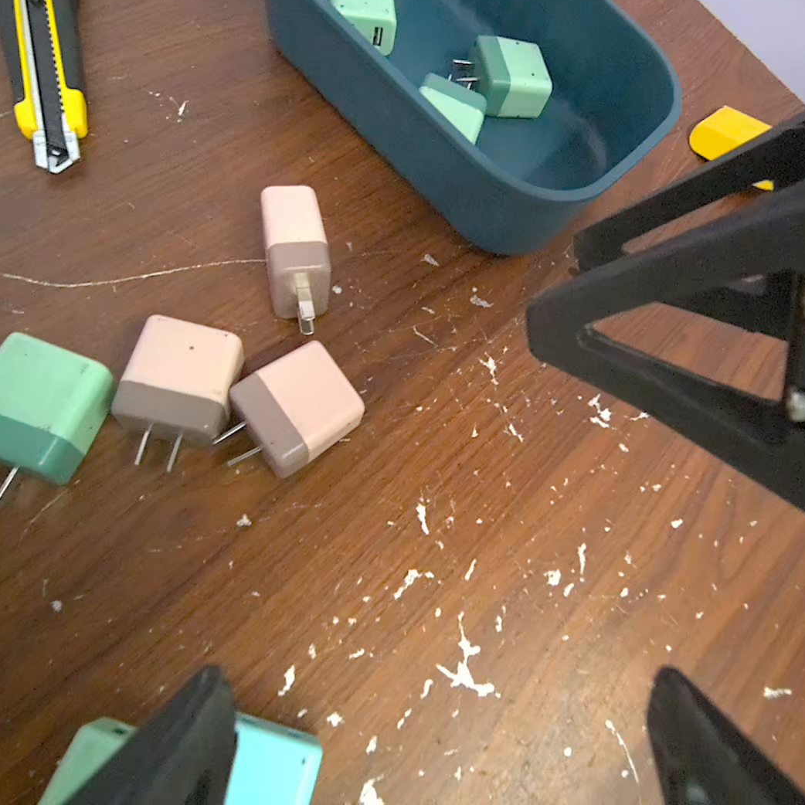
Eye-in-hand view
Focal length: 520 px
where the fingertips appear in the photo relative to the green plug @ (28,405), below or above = below
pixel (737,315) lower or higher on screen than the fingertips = higher
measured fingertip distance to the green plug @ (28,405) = 19.2 centimetres
